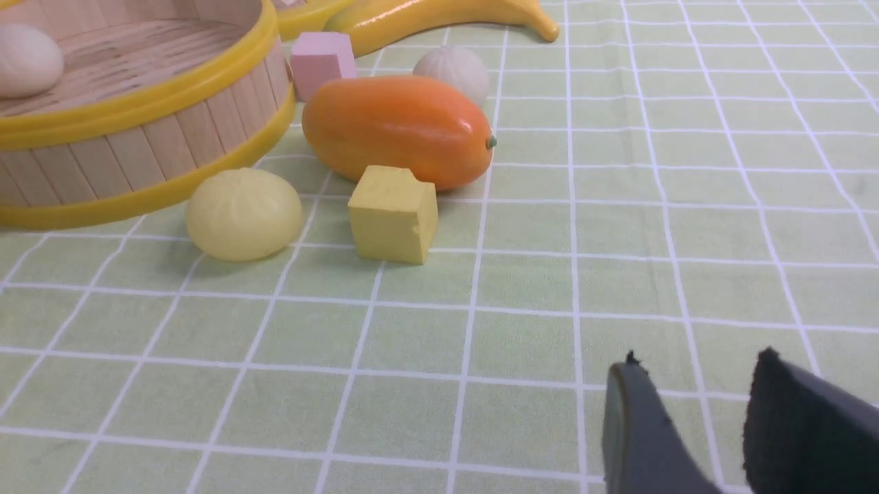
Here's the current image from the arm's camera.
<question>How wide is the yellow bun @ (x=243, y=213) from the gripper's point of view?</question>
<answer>5.6 centimetres</answer>
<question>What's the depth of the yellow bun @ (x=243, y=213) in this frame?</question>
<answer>30.6 centimetres</answer>
